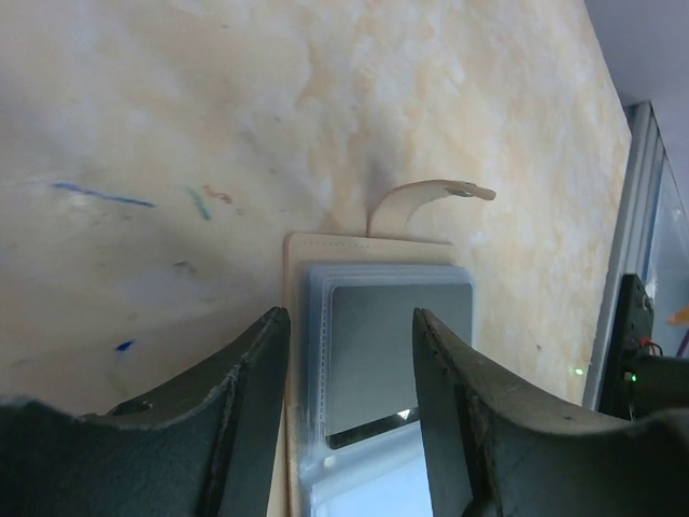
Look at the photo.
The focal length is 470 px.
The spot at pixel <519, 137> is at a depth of 283 mm.
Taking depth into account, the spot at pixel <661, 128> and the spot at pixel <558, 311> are 356 mm apart.
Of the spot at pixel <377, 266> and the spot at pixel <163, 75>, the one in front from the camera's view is the spot at pixel <163, 75>.
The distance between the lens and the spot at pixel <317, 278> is 160 mm.
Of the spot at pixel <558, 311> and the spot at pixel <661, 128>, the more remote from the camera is the spot at pixel <661, 128>.
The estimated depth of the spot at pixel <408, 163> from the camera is 205 mm.
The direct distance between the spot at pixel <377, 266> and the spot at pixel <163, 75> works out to 98 mm.
